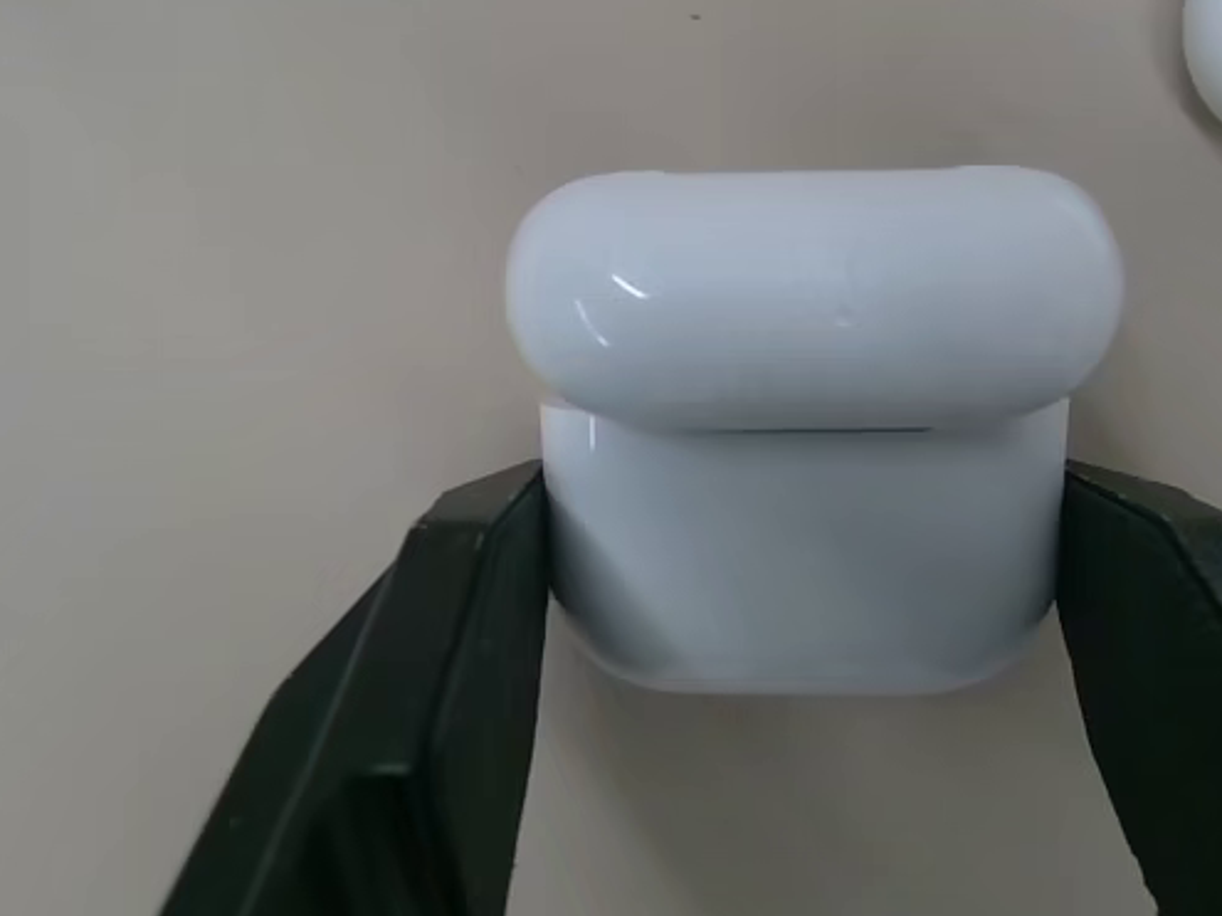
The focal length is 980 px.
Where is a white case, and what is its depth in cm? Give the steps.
Pixel: (806, 445)
Edge pixels: (541, 438), (1067, 427)
Span in the image = sqrt((1067 - 541)^2 + (438 - 427)^2) = 526 px
True span: about 4.6 cm
Depth = focal length * true span / span in the image = 980 * 4.6 / 526 = 8.6 cm
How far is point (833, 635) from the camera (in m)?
0.087
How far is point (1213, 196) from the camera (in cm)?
10.4
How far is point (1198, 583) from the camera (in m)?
0.069
